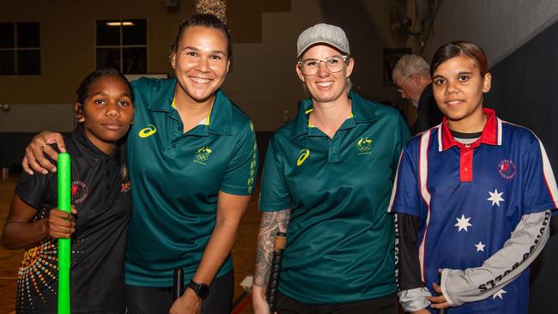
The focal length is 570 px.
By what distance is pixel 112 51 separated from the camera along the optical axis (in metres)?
16.4

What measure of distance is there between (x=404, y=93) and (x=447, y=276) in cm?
343

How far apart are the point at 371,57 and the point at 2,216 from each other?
10.3 metres

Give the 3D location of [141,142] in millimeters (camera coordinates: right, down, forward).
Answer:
(-507, -52, 2107)

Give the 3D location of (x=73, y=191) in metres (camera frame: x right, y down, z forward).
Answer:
(-0.70, 0.12, 1.94)

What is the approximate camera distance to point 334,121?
2.08m

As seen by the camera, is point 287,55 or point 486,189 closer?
point 486,189

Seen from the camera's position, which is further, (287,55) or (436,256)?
(287,55)

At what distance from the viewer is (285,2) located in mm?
16141

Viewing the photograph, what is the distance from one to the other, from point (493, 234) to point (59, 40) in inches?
658

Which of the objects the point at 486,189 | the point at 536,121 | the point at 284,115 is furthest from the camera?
the point at 284,115

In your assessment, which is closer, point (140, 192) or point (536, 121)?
point (140, 192)

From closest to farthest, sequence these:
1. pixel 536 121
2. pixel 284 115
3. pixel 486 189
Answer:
pixel 486 189, pixel 536 121, pixel 284 115

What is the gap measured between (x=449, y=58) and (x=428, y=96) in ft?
7.24

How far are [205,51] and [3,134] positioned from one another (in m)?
16.5

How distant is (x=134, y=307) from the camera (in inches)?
83.2

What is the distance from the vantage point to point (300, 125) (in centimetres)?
211

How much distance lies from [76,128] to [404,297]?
131cm

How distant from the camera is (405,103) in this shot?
1406 centimetres

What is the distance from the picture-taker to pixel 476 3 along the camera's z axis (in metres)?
5.05

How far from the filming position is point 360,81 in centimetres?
1556

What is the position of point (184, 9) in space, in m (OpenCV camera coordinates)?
(-2.70, -4.19, 16.31)

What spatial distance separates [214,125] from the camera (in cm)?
215
